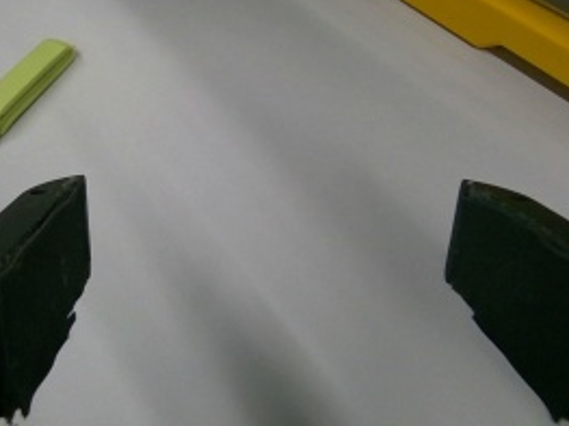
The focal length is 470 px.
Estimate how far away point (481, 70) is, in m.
0.213
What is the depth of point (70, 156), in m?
0.196
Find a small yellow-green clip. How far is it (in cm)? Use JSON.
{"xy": [35, 72], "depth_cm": 21.1}
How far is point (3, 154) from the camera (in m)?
0.198
